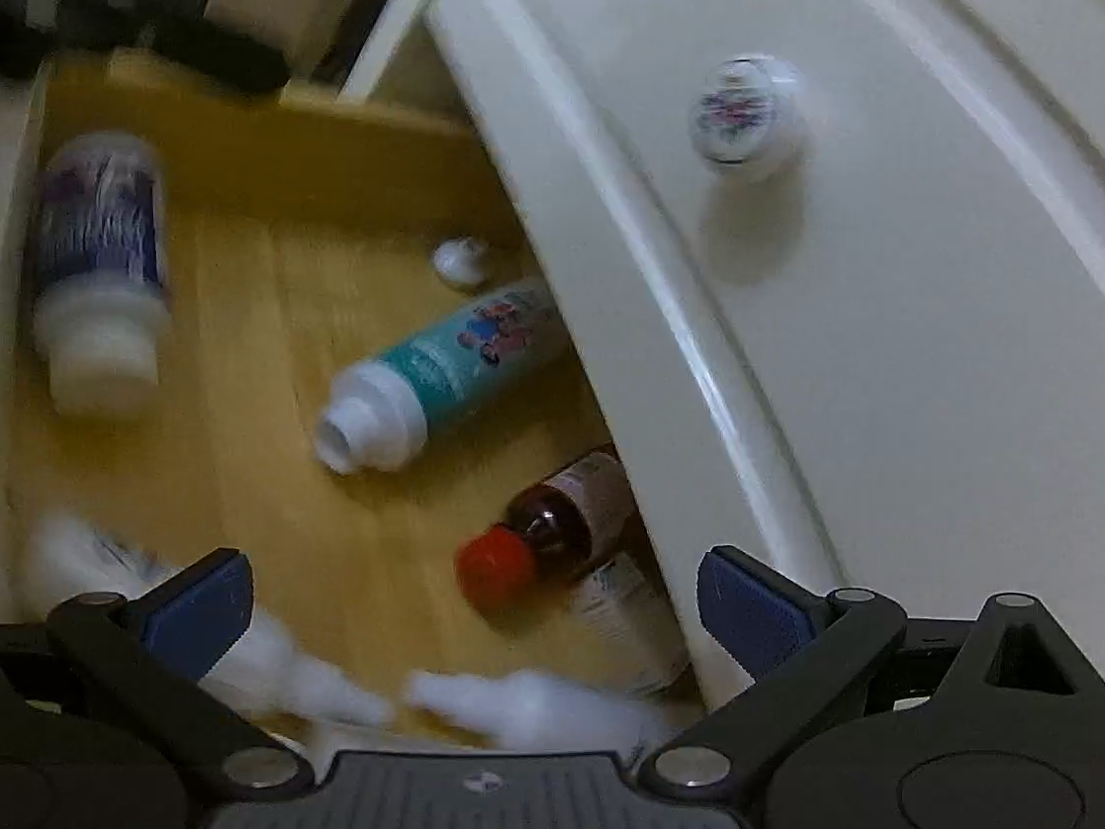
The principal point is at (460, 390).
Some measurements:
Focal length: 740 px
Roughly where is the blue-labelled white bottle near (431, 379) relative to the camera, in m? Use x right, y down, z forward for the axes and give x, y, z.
-0.018, -0.002, 0.308
